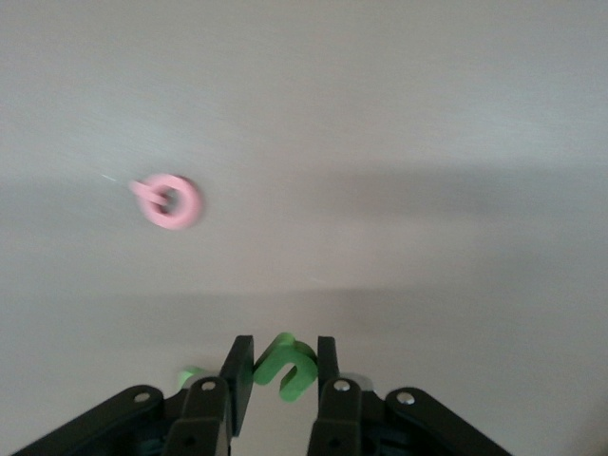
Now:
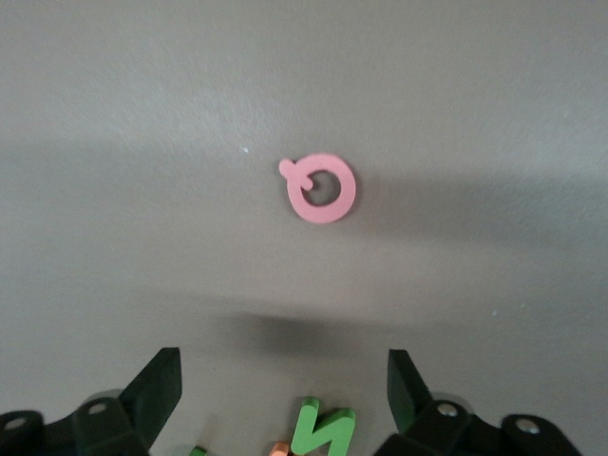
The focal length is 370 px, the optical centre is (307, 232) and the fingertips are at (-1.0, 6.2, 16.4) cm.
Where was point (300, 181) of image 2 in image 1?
[151, 198]
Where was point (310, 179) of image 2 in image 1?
[159, 195]
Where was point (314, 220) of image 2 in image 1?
[170, 227]
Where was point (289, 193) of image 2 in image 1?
[144, 207]
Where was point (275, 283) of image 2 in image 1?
[152, 279]
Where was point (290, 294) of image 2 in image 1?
[165, 286]
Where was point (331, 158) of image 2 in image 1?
[171, 177]
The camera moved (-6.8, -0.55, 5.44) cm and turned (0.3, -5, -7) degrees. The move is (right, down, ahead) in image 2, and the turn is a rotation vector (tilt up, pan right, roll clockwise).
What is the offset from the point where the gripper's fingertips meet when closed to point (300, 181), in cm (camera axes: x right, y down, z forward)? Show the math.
In image 1: (151, 198)
Lens distortion: small
Corrected for the turn = (151, 198) rotated by (-0.3, 5, 7) degrees = (193, 185)
Shift in x = 193 - 300 = -107 px
Pixels from centre = 193 - 307 = -114 px
Depth = (focal length * move right - pixels from centre * move ahead) / shift = (370 * (-6.8) - (-114) * 5.44) / (-107) = (-2516 - (-620.16)) / (-107) = -1895.84 / (-107) = 17.7 cm
Right of the camera = (x - centre x) * depth / focal length = (300 - 307) * 17.7 / 370 = -0.3 cm
Down from the camera = (y - centre y) * depth / focal length = (181 - 232) * 17.7 / 370 = -2.4 cm
From the fingertips = (right, down, depth) - fingertips = (-0.3, -2.4, 17.7) - (-1.0, 6.2, 16.4) = (0.7, -8.6, 1.3) cm
Is that point where the fingertips would close? no
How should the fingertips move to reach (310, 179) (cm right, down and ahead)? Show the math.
In image 1: (159, 195)
Lens distortion: small
Corrected for the turn = (159, 195) rotated by (-0.3, 5, 7) degrees = (201, 183)
Shift in x = 201 - 310 = -109 px
Pixels from centre = 201 - 307 = -106 px
Depth = (focal length * move right - pixels from centre * move ahead) / shift = (370 * (-6.8) - (-106) * 5.44) / (-109) = (-2516 - (-576.64)) / (-109) = -1939.36 / (-109) = 17.8 cm
Right of the camera = (x - centre x) * depth / focal length = (310 - 307) * 17.8 / 370 = 0.1 cm
Down from the camera = (y - centre y) * depth / focal length = (179 - 232) * 17.8 / 370 = -2.5 cm
From the fingertips = (right, down, depth) - fingertips = (0.1, -2.5, 17.8) - (-1.0, 6.2, 16.4) = (1.1, -8.7, 1.4) cm
Is that point where the fingertips would close? no
